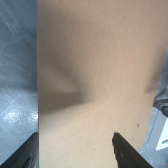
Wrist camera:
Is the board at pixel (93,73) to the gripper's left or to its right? right
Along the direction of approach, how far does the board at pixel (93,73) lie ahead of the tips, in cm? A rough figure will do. 6 cm
